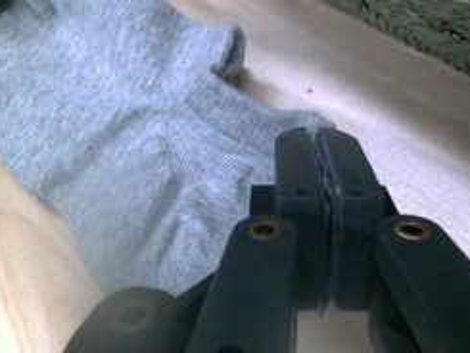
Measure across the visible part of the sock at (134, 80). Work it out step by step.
Real span ≈ 7.3 cm
Edges: (25, 186), (196, 21)
Span in pixels = sqrt((196 - 25)^2 + (186 - 21)^2) = 238 px
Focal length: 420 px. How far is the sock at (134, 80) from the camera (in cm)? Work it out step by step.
Distance from the camera = focal length * real span / span in pixels = 420 * 7.3 / 238 = 12.9 cm
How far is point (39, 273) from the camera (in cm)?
13.1
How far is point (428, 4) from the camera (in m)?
0.108
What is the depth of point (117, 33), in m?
0.130
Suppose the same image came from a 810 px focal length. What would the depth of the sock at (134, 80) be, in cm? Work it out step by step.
Distance from the camera = focal length * real span / span in pixels = 810 * 7.3 / 238 = 24.8 cm
